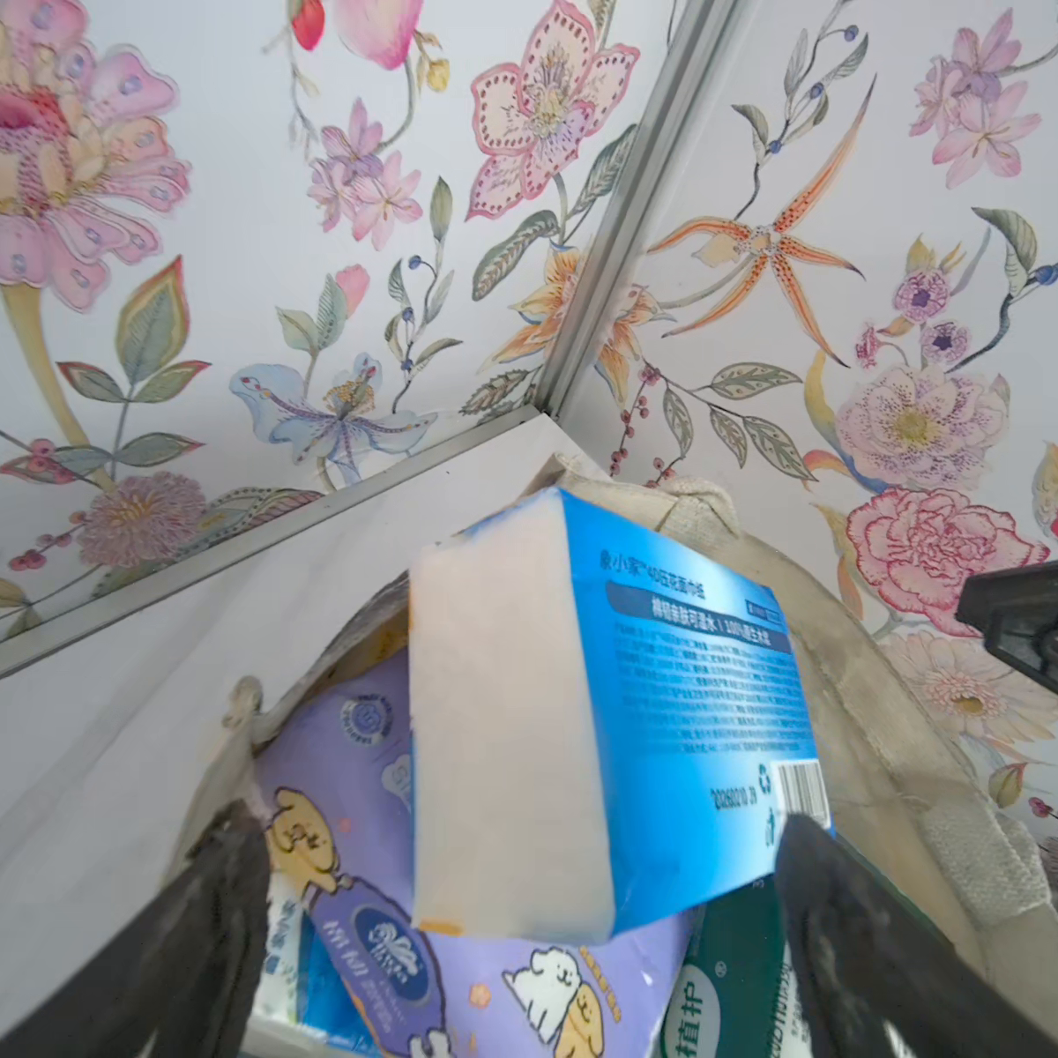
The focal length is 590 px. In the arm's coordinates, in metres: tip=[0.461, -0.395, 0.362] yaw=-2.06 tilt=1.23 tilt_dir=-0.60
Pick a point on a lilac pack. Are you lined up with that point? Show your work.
Lilac pack: pixel (460, 997)
Where the gripper would land if it went straight down: (457, 918)
Offset right in the picture ≈ 0.010 m
Offset up in the picture ≈ -0.010 m
Picture right, in the arm's axes = (cos(yaw), sin(yaw)) = (cos(-2.06), sin(-2.06)) = (-0.470, -0.883)
Picture up, in the arm's axes = (-sin(yaw), cos(yaw)) = (0.883, -0.470)
Move = offset right × picture right + offset up × picture up = 0.010 × (-0.470, -0.883) + (-0.010) × (0.883, -0.470) = (-0.014, -0.004) m
Goal = tip + move = (0.461, -0.395) + (-0.014, -0.004) = (0.447, -0.399) m
Length of the move = √((-0.014)² + (-0.004)²) = 0.015 m
Lined up (within 0.02 m)? 0.015 < 0.02, so yes
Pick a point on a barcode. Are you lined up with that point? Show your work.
Barcode: pixel (795, 773)
Where the gripper would land if it went straight down: (457, 918)
Offset right in the picture ≈ 0.101 m
Offset up in the picture ≈ 0.040 m
Picture right, in the arm's axes = (cos(yaw), sin(yaw)) = (cos(-2.06), sin(-2.06)) = (-0.470, -0.883)
Picture up, in the arm's axes = (-sin(yaw), cos(yaw)) = (0.883, -0.470)
Move = offset right × picture right + offset up × picture up = 0.101 × (-0.470, -0.883) + 0.040 × (0.883, -0.470) = (-0.012, -0.108) m
Goal = tip + move = (0.461, -0.395) + (-0.012, -0.108) = (0.449, -0.503) m
Length of the move = √((-0.012)² + (-0.108)²) = 0.109 m
Lined up (within 0.02 m)? 0.109 ≥ 0.02, so no
